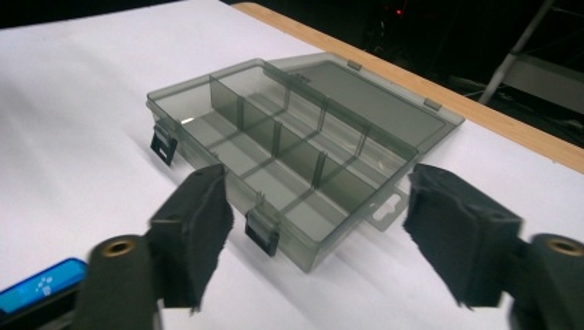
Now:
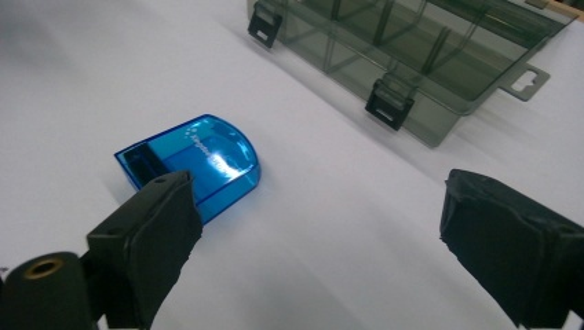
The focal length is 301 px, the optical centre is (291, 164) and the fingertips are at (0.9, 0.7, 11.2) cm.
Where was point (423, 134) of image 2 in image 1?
[296, 260]
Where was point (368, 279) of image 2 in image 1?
out of view
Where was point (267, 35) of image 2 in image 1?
[166, 153]
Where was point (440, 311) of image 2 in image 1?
out of view
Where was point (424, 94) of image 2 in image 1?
[285, 230]
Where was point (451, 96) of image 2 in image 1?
[304, 237]
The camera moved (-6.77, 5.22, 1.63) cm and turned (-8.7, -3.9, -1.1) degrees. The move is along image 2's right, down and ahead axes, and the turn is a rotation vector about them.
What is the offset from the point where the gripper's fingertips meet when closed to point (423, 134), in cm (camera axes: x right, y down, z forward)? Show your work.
Match in image 1: (296, 260)
Lens distortion: small
With the camera's turn undone = (296, 260) rotated by (8.7, 3.9, 1.1) degrees = (315, 212)
Parallax in x = 315 - 423 = -108 px
Pixels from centre = 315 - 291 = 24 px
Depth = (focal length * move right - pixels from centre * move ahead) / parallax = (301 * (-6.77) - 24 * 1.63) / (-108) = (-2037.77 - 39.12) / (-108) = -2076.89 / (-108) = 19.2 cm
Right of the camera = (x - centre x) * depth / focal length = (423 - 291) * 19.2 / 301 = 8.4 cm
Down from the camera = (y - centre y) * depth / focal length = (134 - 164) * 19.2 / 301 = -1.9 cm
From the fingertips = (right, down, depth) - fingertips = (8.4, -1.9, 19.2) - (0.9, 0.7, 11.2) = (7.5, -2.6, 8.0) cm
Between the fingers? no
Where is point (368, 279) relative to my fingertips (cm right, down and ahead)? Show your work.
Match in image 1: out of view, so can't triangulate
Depth: about 14.1 cm
Right of the camera = (x - centre x) * depth / focal length = (368 - 291) * 14.1 / 301 = 3.6 cm
Down from the camera = (y - centre y) * depth / focal length = (279 - 164) * 14.1 / 301 = 5.4 cm
From the fingertips = (right, down, depth) - fingertips = (3.6, 5.4, 14.1) - (0.9, 0.7, 11.2) = (2.7, 4.7, 2.9) cm
Between the fingers? no
